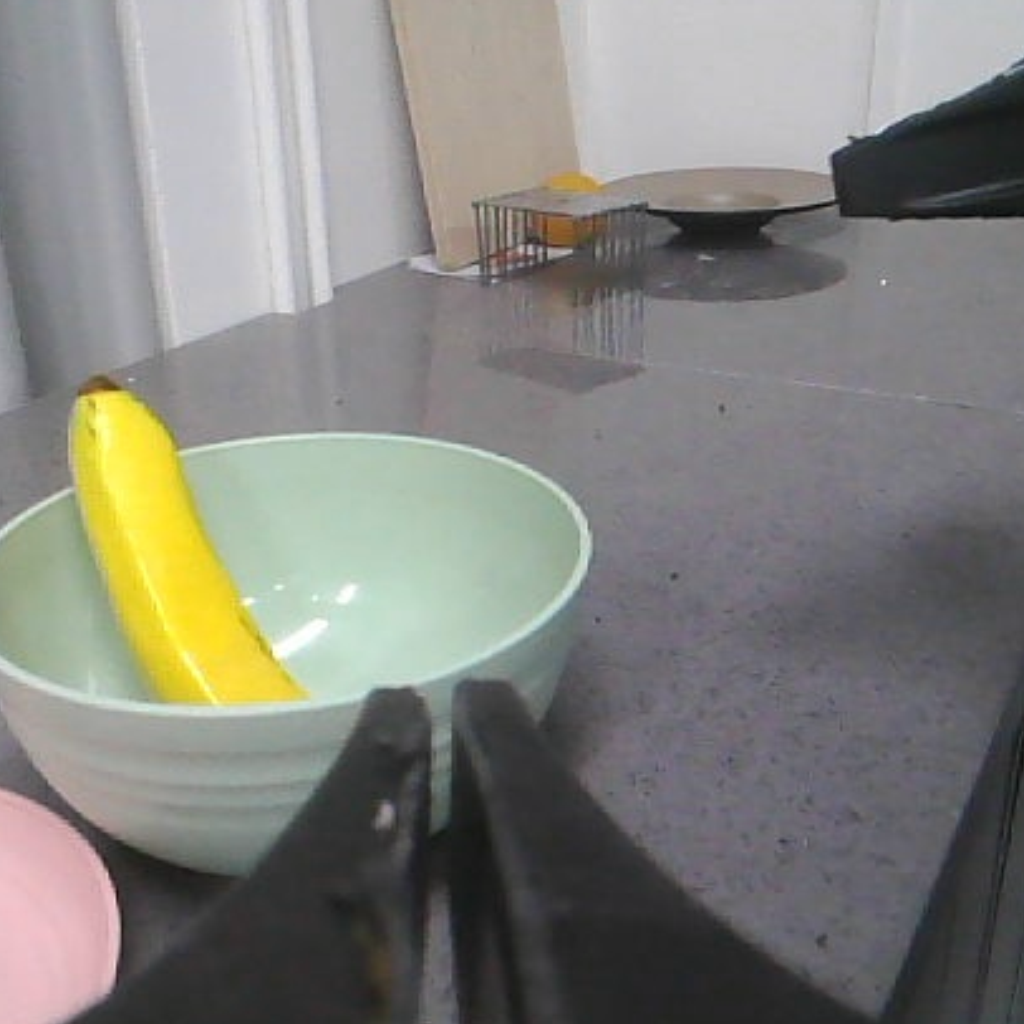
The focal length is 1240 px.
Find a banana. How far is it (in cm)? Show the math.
Position in the image: (197, 644)
Endpoints: (107, 585), (206, 534)
Span in the image = √((206 − 107)² + (585 − 534)²) = 111 px
True span ≈ 3.7 cm
Distance from the camera = focal length × true span / span in the image = 1240 × 3.7 / 111 = 41.3 cm
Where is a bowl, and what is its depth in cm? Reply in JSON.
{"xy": [394, 561], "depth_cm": 48.5}
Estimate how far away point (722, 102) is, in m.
1.276
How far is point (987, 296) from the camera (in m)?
0.998
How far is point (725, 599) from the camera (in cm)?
55.8
